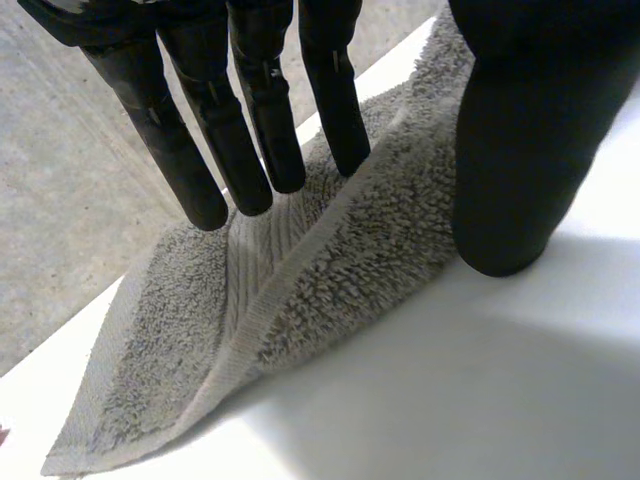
What is the range offset of the spot at pixel x=292, y=75 behind the spot at pixel x=87, y=294? In centimetres, please.

14

Depth-wise, the spot at pixel x=77, y=237 or the spot at pixel x=357, y=70: which comes first?

spot at pixel x=77, y=237

nearer the camera? the spot at pixel x=298, y=102 or the spot at pixel x=76, y=236

spot at pixel x=76, y=236

Can you tell how far the spot at pixel x=23, y=99 is from the camera? In centimetres, please.

43

Next, the distance between the spot at pixel x=357, y=70 and the spot at pixel x=298, y=102. In centimetres, please.

14

